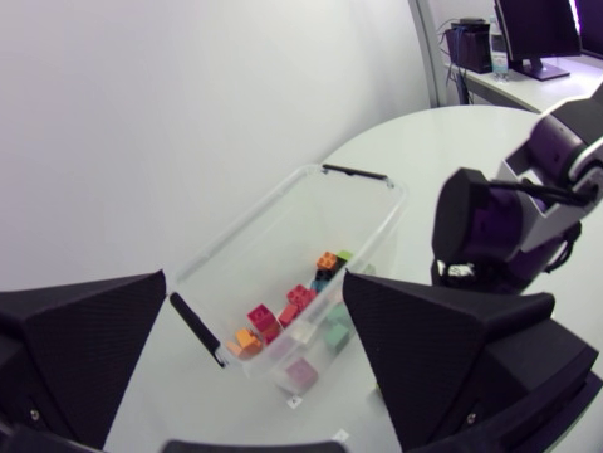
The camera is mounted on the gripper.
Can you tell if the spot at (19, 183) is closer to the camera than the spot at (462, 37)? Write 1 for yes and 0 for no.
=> 1
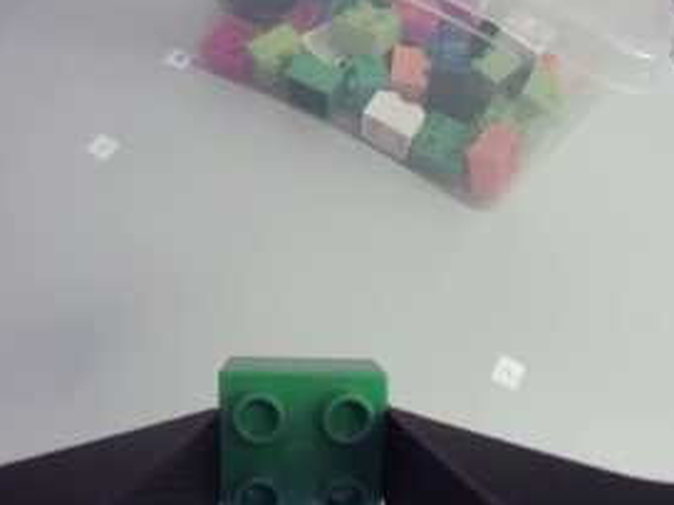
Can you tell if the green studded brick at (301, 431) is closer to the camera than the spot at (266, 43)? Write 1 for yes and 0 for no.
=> 1
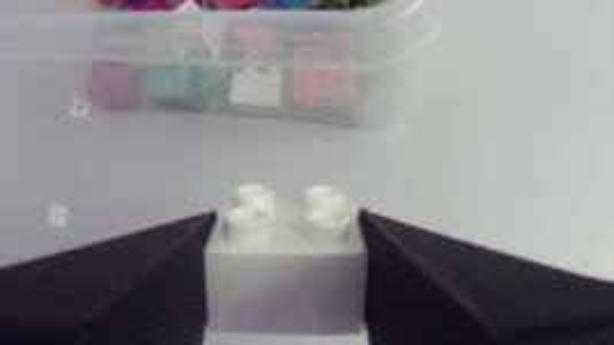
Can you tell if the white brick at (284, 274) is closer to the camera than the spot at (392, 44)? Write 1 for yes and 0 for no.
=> 1
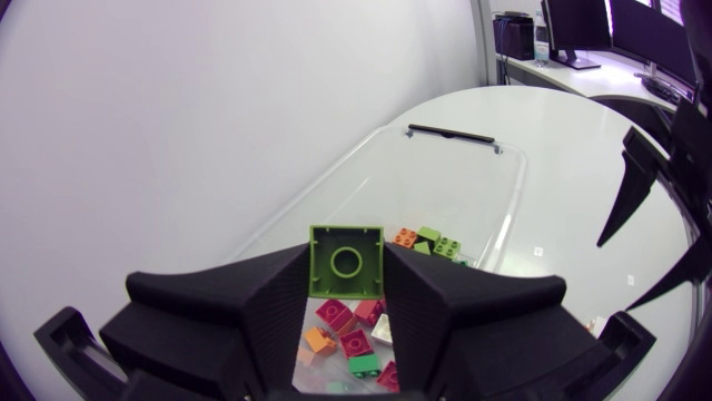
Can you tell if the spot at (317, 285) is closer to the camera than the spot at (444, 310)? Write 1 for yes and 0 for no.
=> 0
